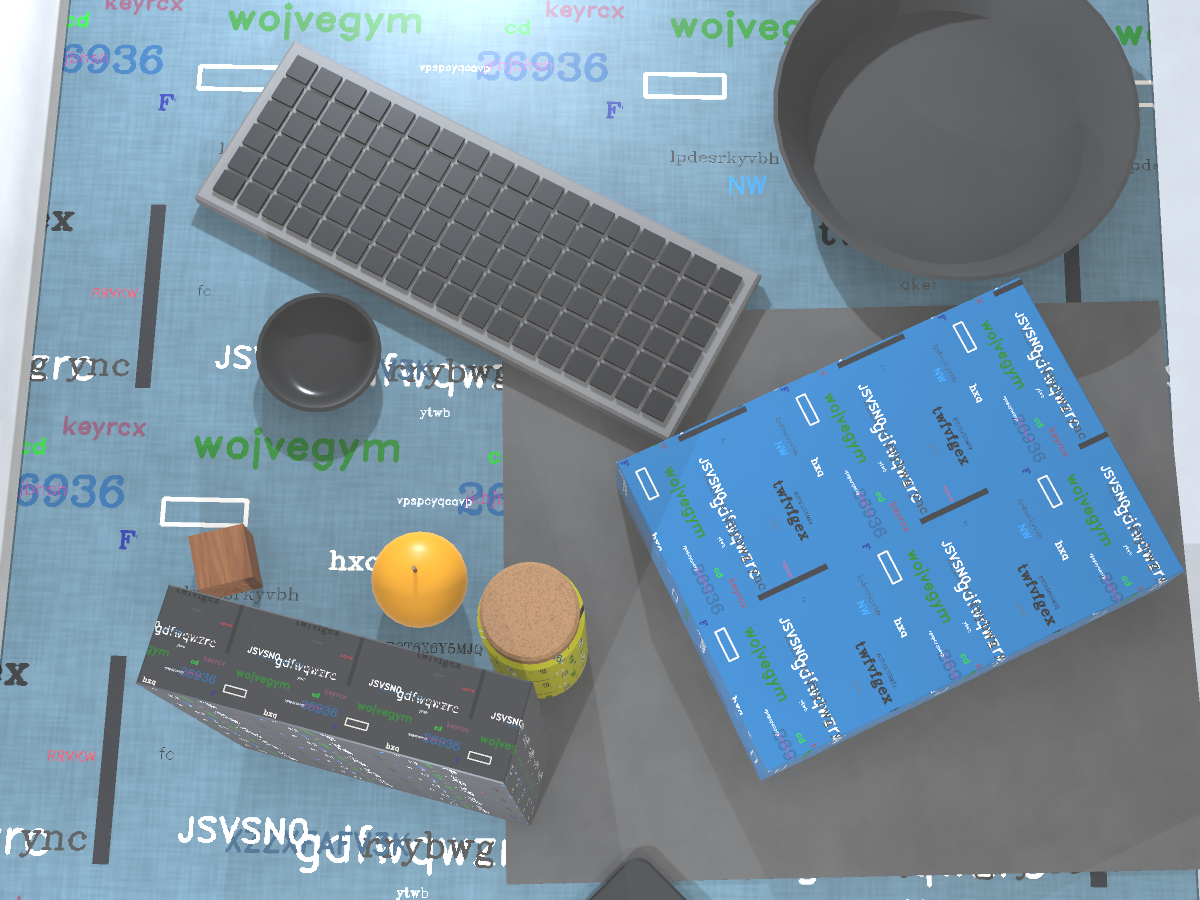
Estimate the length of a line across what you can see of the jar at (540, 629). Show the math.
Actual size ~ 5.8 cm
Endpoints: (480, 635), (585, 625)
Size in the image = sqrt((585 - 480)**2 + (635 - 625)**2) = 105 px
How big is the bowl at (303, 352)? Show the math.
Actual size ~ 8.0 cm
Endpoints: (256, 352), (380, 352)
Size in the image = 380 - 256 = 124 px
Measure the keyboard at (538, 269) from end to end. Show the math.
Actual size ~ 35.7 cm
Endpoints: (245, 118), (715, 361)
Size in the image = sqrt((715 - 245)**2 + (361 - 118)**2) = 529 px
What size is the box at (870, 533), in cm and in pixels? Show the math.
Actual size ~ 28.5 cm
Endpoints: (684, 623), (1100, 423)
Size in the image = sqrt((1100 - 684)**2 + (623 - 423)**2) = 462 px
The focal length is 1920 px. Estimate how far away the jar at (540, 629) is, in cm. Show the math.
Distance from the camera = focal length * actual size / size in the image = 1920 * 5.8 / 105 = 106.1 cm
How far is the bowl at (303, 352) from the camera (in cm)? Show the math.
Distance from the camera = focal length * actual size / size in the image = 1920 * 8.0 / 124 = 123.9 cm
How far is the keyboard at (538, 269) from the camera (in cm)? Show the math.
Distance from the camera = focal length * actual size / size in the image = 1920 * 35.7 / 529 = 129.6 cm
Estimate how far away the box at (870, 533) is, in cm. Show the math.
Distance from the camera = focal length * actual size / size in the image = 1920 * 28.5 / 462 = 118.4 cm
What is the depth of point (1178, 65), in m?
2.177
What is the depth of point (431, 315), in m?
1.257
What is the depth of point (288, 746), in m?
1.071
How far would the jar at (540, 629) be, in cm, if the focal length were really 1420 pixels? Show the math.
Distance from the camera = focal length * actual size / size in the image = 1420 * 5.8 / 105 = 78.4 cm
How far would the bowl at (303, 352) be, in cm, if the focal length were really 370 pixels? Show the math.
Distance from the camera = focal length * actual size / size in the image = 370 * 8.0 / 124 = 23.9 cm
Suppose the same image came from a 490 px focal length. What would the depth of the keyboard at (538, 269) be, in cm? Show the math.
Distance from the camera = focal length * actual size / size in the image = 490 * 35.7 / 529 = 33.1 cm
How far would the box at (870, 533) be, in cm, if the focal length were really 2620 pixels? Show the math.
Distance from the camera = focal length * actual size / size in the image = 2620 * 28.5 / 462 = 161.6 cm
